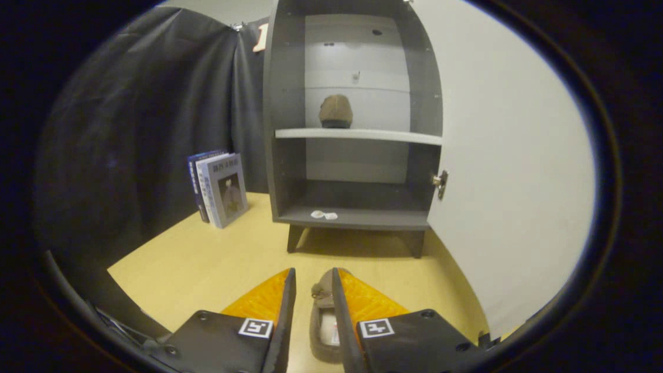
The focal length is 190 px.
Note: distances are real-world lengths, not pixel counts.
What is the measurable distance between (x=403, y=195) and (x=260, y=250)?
0.430m

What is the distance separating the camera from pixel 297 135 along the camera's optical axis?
34.7 centimetres

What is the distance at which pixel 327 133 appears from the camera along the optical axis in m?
0.341

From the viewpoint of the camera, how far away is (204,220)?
22.41 inches

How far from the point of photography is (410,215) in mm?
406

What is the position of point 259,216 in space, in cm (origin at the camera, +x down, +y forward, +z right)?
(12.0, 62.5, -24.8)

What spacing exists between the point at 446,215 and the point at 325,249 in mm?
305

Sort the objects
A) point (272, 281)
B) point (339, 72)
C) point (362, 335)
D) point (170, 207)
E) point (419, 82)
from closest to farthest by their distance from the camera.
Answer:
point (362, 335) → point (272, 281) → point (419, 82) → point (339, 72) → point (170, 207)

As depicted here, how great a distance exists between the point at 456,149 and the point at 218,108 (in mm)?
1091

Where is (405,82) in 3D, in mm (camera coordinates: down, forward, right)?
(-388, 502, 244)

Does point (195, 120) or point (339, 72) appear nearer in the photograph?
point (339, 72)

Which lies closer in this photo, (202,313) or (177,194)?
(202,313)

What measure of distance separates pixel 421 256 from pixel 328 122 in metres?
0.431

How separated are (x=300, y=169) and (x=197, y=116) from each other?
2.413 feet

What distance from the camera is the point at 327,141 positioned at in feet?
2.023

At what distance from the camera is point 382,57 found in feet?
1.583

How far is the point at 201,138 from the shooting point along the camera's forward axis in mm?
813

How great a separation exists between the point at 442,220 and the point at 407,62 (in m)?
0.559

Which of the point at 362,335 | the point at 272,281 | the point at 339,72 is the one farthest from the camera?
the point at 339,72

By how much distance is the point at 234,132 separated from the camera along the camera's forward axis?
0.933m

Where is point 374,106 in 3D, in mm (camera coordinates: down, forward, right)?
(-290, 547, 138)

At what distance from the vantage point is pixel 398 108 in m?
0.538
